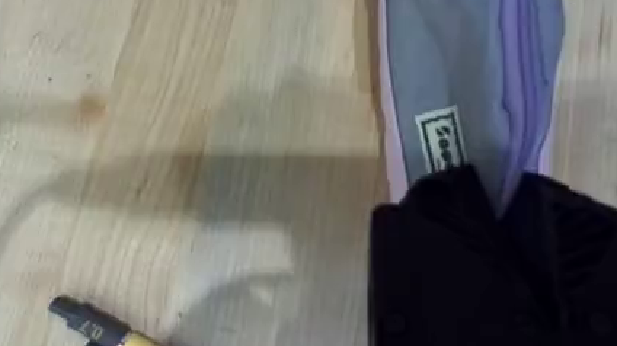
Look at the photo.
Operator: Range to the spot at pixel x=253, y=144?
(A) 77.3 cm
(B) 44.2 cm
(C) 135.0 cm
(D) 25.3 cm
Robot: D
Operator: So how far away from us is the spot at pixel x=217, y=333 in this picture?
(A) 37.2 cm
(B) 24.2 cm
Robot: B
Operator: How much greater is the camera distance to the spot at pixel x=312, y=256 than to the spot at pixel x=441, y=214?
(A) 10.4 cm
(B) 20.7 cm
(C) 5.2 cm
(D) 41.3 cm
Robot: A
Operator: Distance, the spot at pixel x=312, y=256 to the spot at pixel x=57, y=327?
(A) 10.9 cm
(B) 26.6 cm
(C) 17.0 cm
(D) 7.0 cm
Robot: A
